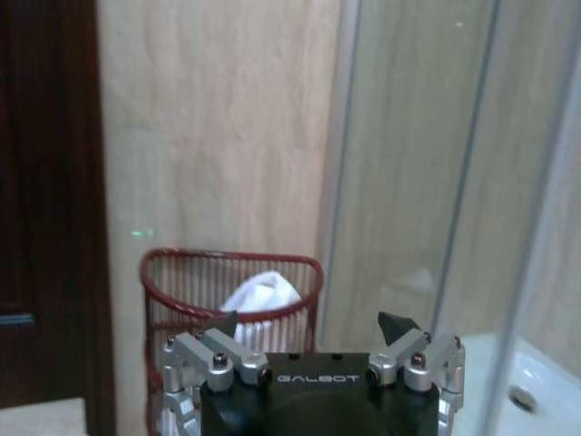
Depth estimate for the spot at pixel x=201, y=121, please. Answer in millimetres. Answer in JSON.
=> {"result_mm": 637}
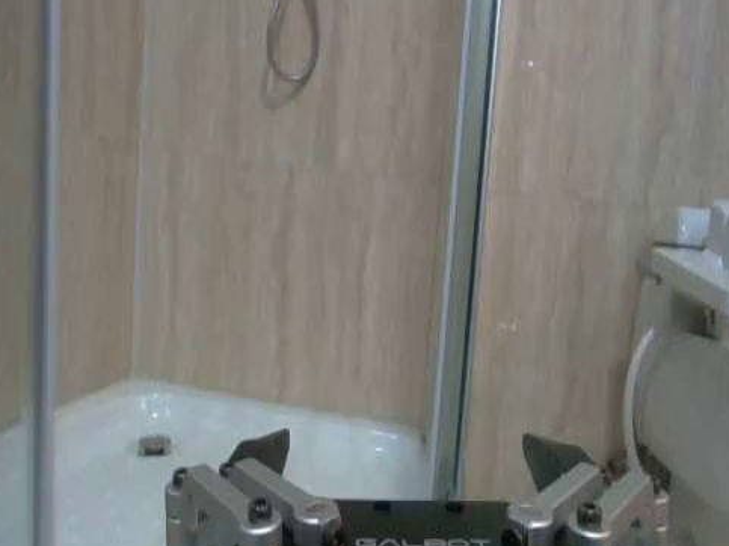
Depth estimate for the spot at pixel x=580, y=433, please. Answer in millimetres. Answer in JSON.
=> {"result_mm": 1108}
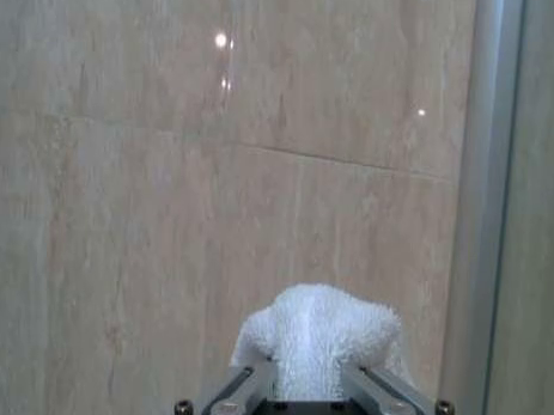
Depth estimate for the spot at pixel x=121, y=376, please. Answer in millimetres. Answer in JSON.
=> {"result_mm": 386}
